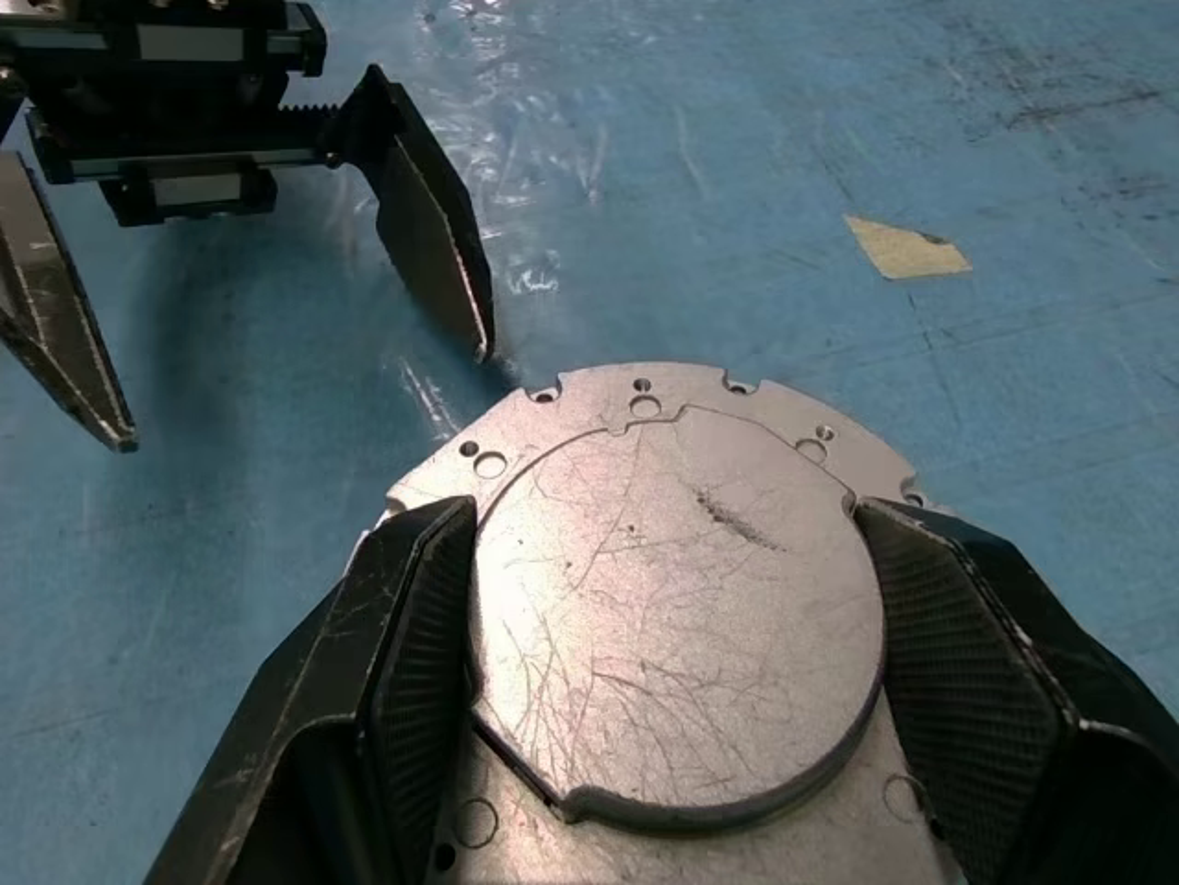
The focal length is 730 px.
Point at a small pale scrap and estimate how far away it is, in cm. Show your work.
Position in the image: (903, 253)
Edge pixels: (858, 244), (967, 270)
Apparent span = sqrt((967 - 858)**2 + (270 - 244)**2) = 112 px
True span ~ 2.9 cm
Distance from the camera = focal length * true span / apparent span = 730 * 2.9 / 112 = 18.9 cm
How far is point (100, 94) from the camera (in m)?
0.147
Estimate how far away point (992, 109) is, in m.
0.232
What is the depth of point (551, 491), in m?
0.103
